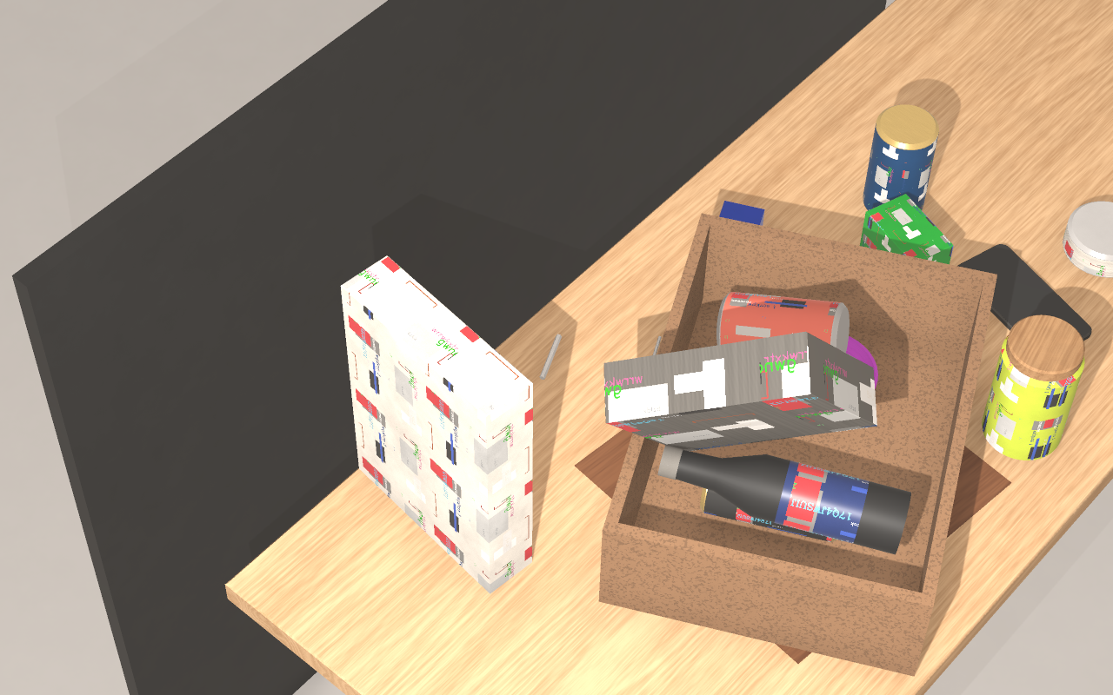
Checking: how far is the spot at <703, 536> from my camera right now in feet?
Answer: 6.9 feet
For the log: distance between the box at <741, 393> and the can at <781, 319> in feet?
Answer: 0.9 feet
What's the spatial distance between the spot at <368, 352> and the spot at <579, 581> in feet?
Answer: 1.0 feet
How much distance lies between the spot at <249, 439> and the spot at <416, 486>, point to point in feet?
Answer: 1.2 feet
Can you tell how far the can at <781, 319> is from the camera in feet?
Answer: 7.1 feet
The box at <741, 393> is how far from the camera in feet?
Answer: 6.2 feet
